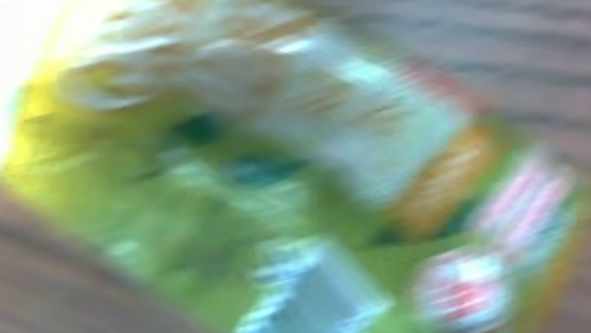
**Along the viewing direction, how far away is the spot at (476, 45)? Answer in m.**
0.171 metres.

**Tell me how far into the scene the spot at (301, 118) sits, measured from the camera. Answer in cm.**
12.6 centimetres.

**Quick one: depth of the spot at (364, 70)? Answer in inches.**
5.0 inches.

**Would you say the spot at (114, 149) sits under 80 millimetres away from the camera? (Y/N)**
N.

